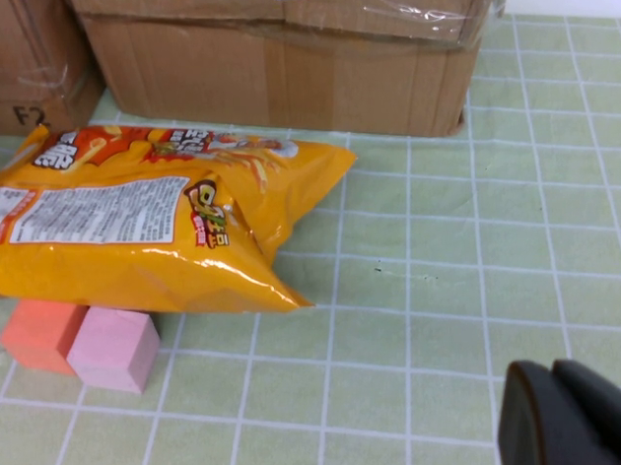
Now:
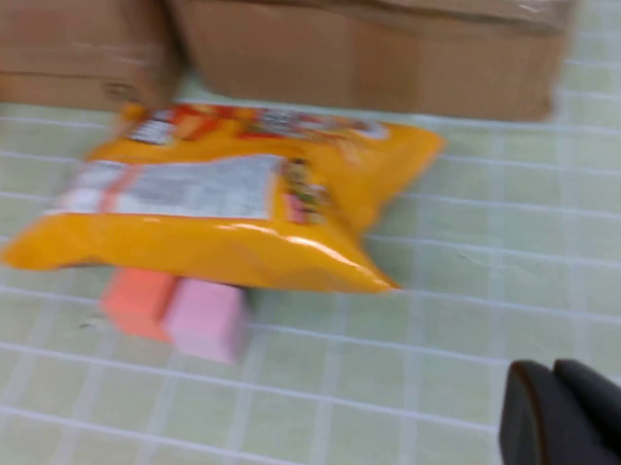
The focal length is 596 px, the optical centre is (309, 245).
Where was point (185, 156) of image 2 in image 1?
[90, 180]
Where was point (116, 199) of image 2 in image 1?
[15, 228]
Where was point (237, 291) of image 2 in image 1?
[145, 317]
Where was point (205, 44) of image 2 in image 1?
[115, 65]
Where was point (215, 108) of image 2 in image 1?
[124, 130]
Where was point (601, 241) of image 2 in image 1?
[510, 250]
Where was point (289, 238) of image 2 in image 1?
[196, 261]
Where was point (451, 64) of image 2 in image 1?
[362, 82]
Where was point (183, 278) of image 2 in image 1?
[89, 307]
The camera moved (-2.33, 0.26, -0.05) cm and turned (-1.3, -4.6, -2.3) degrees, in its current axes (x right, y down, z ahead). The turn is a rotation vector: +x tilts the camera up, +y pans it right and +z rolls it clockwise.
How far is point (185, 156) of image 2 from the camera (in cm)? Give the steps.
Same point in image 1: (90, 180)
Lens distortion: small
Corrected for the turn = (90, 180) rotated by (1.3, 4.6, 2.3) degrees = (145, 161)
Disparity in x = 145 - 185 = -40 px
Pixels from centre = 145 - 309 = -164 px
Depth = (focal length * move right - pixels from centre * move ahead) / disparity = (596 * (-2.33) - (-164) * (-0.05)) / (-40) = (-1388.68 - 8.2) / (-40) = -1396.88 / (-40) = 34.9 cm
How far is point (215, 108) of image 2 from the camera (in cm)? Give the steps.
Same point in image 1: (124, 130)
Lens distortion: small
Corrected for the turn = (124, 130) rotated by (1.3, 4.6, 2.3) degrees = (179, 112)
Disparity in x = 179 - 215 = -36 px
Pixels from centre = 179 - 309 = -130 px
Depth = (focal length * move right - pixels from centre * move ahead) / disparity = (596 * (-2.33) - (-130) * (-0.05)) / (-36) = (-1388.68 - 6.5) / (-36) = -1395.18 / (-36) = 38.8 cm
